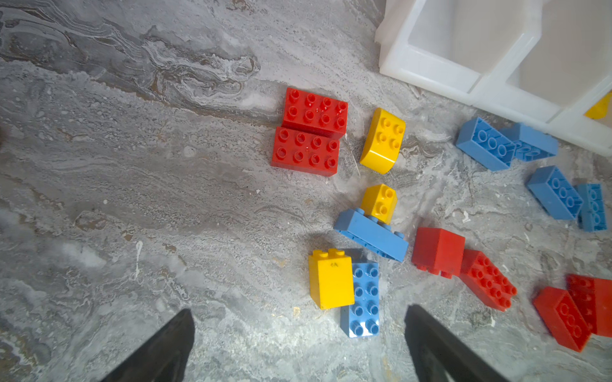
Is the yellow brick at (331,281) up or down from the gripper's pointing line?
down

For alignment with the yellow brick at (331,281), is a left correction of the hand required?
no

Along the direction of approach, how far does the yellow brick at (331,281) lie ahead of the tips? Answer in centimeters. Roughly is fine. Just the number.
7

